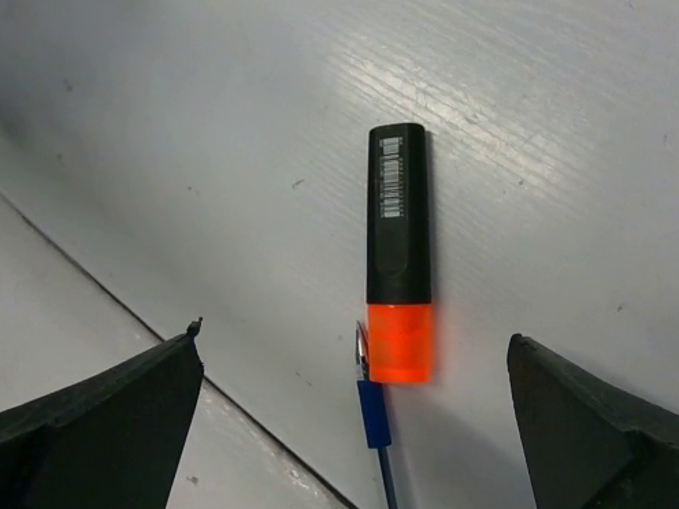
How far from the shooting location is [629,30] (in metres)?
0.190

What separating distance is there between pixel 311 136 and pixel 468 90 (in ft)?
0.240

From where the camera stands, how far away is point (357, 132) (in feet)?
0.779

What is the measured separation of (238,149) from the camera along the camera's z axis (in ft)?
0.871

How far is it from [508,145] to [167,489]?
0.546ft

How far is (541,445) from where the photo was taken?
115mm

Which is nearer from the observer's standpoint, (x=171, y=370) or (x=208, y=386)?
(x=171, y=370)

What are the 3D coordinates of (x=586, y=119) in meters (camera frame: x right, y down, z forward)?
(0.092, -0.050, 0.196)

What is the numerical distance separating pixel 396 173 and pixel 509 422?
109 mm

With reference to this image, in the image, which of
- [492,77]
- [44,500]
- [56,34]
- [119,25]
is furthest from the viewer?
[56,34]

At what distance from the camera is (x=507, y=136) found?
0.209 meters

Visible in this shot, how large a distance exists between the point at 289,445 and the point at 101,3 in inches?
10.11

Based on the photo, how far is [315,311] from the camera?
0.807ft

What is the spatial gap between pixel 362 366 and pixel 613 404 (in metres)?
0.148

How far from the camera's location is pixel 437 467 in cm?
21.9

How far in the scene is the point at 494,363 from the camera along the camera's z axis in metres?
0.210

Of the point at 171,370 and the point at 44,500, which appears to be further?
the point at 171,370

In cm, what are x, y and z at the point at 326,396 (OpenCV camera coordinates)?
(-0.6, 6.5, 24.3)

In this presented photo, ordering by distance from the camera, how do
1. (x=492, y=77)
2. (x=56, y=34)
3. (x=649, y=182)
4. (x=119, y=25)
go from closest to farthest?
1. (x=649, y=182)
2. (x=492, y=77)
3. (x=119, y=25)
4. (x=56, y=34)

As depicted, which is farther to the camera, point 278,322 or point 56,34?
point 56,34

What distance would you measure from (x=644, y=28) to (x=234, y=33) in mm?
180

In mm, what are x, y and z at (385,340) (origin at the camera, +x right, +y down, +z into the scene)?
(19, 34, 215)

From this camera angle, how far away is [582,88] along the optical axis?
19.6cm
